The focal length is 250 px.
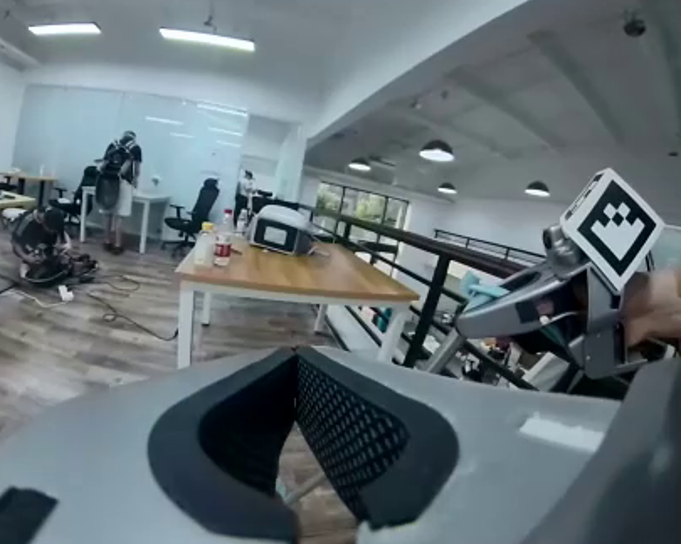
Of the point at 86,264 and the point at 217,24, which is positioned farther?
the point at 217,24

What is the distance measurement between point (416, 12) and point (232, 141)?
327.0 centimetres

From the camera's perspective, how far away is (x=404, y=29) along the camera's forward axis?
58.51 inches

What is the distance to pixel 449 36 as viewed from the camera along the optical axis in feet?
3.601

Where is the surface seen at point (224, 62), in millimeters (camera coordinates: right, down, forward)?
(-1817, -3386, 2972)

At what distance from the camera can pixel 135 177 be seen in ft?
7.901

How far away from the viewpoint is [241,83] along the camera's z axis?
3.207 m

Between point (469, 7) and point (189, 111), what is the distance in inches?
159.36

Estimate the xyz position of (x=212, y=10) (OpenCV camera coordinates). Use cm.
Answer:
(-167.7, -361.5, 209.1)

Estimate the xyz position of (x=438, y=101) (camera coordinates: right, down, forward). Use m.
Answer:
(1.967, -3.099, 4.063)

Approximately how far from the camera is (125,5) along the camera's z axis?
5.195ft

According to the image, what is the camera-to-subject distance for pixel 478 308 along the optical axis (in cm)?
23.4

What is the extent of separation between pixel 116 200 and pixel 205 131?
6.215 feet

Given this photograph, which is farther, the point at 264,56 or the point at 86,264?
the point at 264,56

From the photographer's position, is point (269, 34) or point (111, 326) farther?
point (269, 34)

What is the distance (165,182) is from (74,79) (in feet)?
8.760

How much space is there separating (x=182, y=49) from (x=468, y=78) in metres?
4.737

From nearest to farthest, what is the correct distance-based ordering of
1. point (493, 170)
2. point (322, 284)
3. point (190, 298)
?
1. point (190, 298)
2. point (322, 284)
3. point (493, 170)

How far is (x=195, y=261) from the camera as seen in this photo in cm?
84.8

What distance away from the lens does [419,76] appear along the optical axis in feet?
5.025

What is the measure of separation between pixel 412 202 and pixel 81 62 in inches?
350.20

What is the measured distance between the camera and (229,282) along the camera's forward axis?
2.822 ft

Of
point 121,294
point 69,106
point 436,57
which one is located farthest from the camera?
point 69,106
